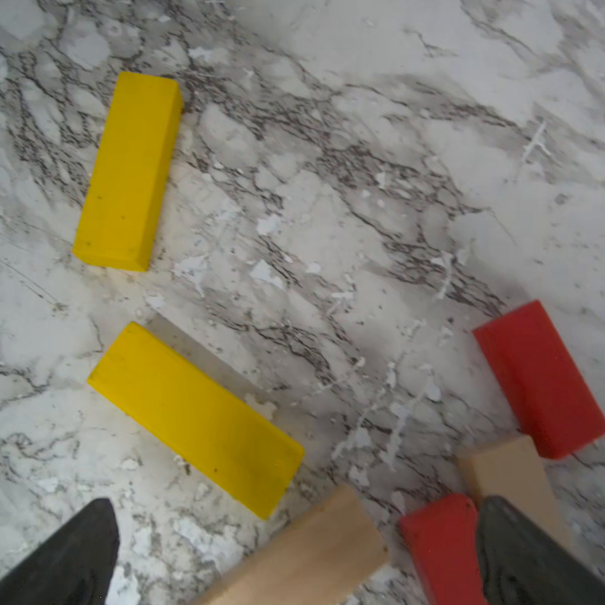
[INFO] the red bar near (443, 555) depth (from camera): 148 mm.
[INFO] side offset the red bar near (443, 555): Right: 61 mm.
